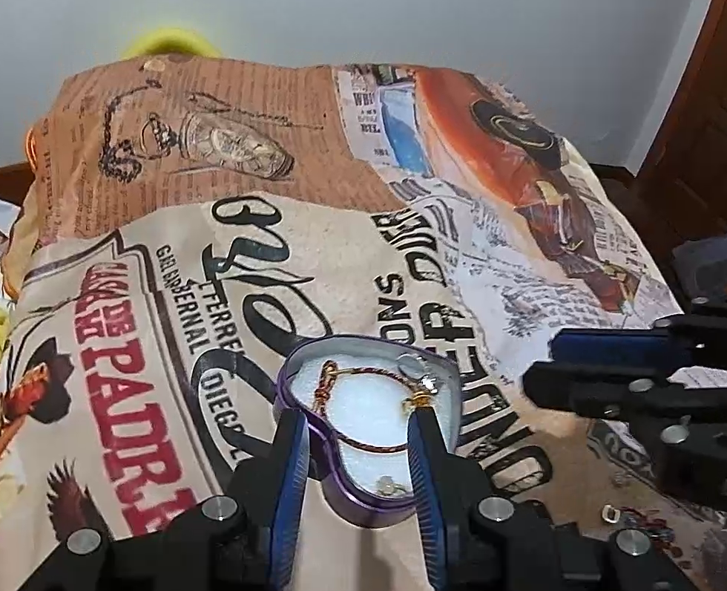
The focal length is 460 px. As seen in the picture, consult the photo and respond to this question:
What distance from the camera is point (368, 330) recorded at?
292mm

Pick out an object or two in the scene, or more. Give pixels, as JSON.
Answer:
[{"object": "red-and-gold cord bracelet", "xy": [329, 378]}]

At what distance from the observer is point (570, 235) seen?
21.84 inches

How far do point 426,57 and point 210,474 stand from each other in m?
1.46

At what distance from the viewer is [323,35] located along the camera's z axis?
3.890 feet

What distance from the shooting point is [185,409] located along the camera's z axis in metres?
0.23

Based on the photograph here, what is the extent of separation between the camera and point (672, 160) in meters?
1.71

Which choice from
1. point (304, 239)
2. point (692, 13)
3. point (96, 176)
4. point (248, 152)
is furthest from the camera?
point (692, 13)

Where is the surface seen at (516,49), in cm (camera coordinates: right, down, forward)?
(54.8, -88.4, 140.0)

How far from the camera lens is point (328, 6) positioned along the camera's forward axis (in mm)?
1122

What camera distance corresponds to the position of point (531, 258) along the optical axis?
443mm

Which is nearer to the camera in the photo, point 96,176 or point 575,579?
point 575,579

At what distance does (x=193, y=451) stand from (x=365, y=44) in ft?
4.41

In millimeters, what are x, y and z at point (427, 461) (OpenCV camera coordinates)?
(14, 37, 97)

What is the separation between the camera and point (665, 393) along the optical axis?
11.3 cm

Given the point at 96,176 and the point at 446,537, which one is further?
the point at 96,176

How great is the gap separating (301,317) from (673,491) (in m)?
0.23

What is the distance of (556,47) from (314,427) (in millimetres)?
1738
